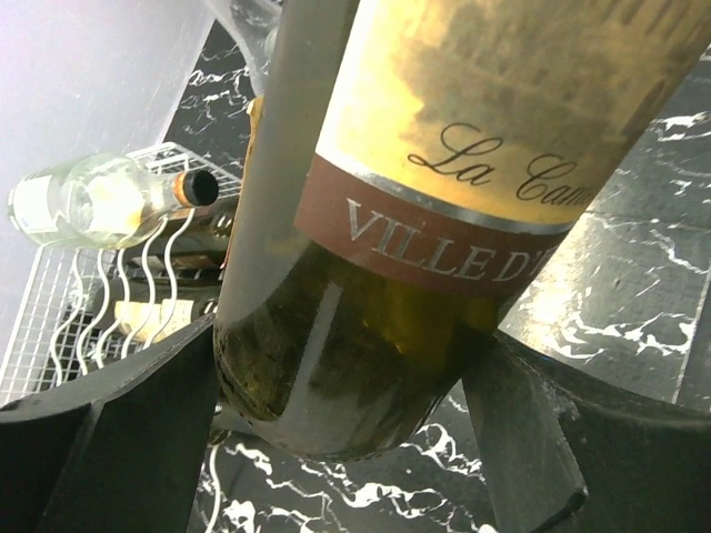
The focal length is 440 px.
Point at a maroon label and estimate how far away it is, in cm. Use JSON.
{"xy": [389, 235], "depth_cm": 7.6}
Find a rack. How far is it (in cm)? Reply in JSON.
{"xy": [58, 343], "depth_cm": 62.3}
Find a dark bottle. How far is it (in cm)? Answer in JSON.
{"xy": [196, 294], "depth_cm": 42.7}
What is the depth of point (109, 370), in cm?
9.2
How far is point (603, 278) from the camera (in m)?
0.309
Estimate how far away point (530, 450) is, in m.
0.090
